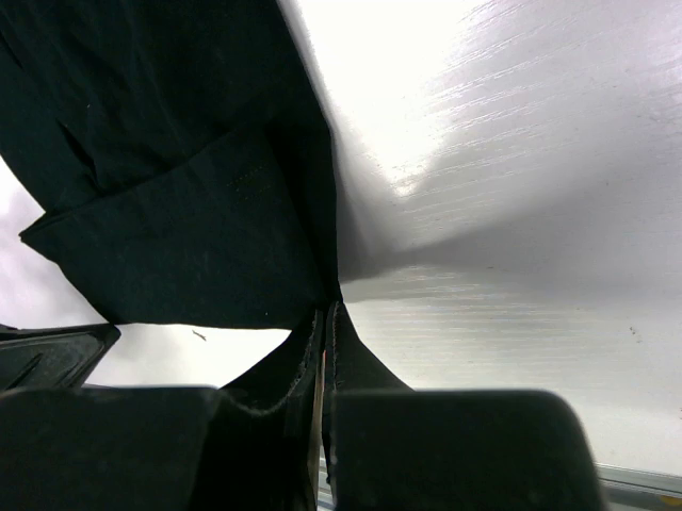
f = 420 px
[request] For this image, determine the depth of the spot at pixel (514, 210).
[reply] 124 mm
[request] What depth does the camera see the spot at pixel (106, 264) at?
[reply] 266 mm
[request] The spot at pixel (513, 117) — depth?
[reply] 109 mm
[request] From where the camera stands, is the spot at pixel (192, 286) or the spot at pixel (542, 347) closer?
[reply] the spot at pixel (542, 347)
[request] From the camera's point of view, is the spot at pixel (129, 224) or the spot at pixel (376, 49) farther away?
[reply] the spot at pixel (129, 224)
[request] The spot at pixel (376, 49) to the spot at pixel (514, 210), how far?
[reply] 61 mm
